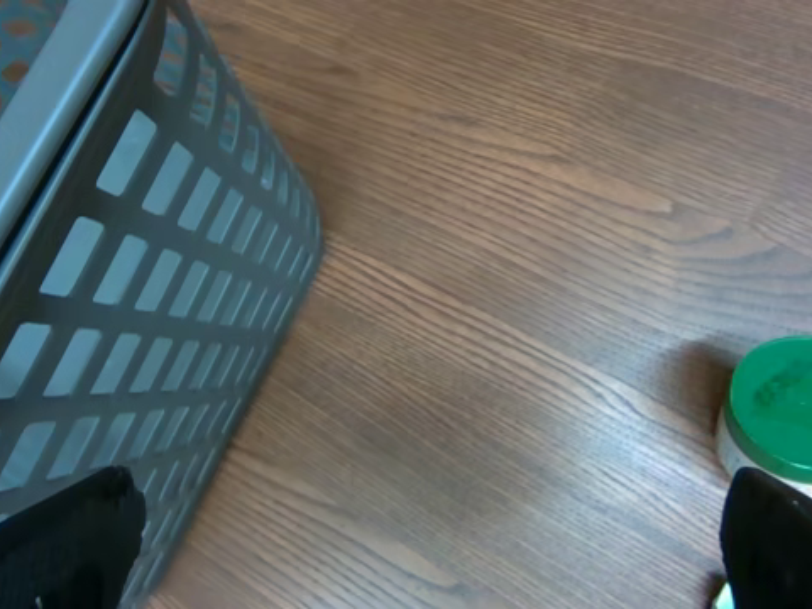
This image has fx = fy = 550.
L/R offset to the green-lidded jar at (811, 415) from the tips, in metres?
0.184 m to the right.
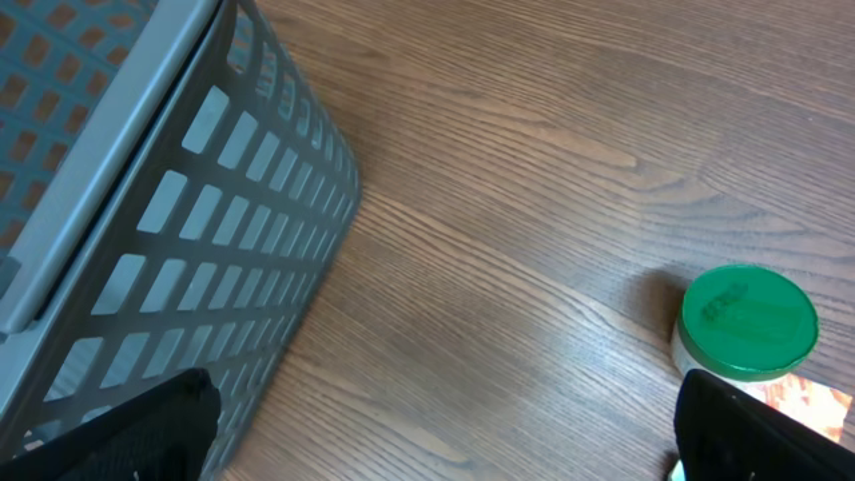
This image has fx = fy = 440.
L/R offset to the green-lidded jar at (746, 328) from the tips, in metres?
0.184 m to the right.
